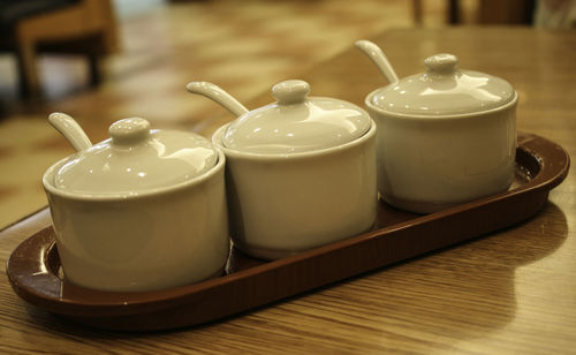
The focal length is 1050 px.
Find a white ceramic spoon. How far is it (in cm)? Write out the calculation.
Position in the image: (218, 96)
Opposite edges: (189, 83), (247, 111)
Apparent size = sqrt((247 - 189)^2 + (111 - 83)^2) = 64 px
Actual size: about 3.4 cm
Distance = focal length * actual size / apparent size = 1050 * 3.4 / 64 = 55.8 cm
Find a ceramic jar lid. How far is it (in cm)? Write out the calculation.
Position in the image: (136, 160)
Opposite edges: (55, 174), (214, 149)
Apparent size = sqrt((214 - 55)^2 + (174 - 149)^2) = 161 px
Actual size: about 7.5 cm
Distance = focal length * actual size / apparent size = 1050 * 7.5 / 161 = 48.9 cm
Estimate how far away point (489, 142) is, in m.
0.56
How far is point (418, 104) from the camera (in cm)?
55.7
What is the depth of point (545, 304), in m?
0.50
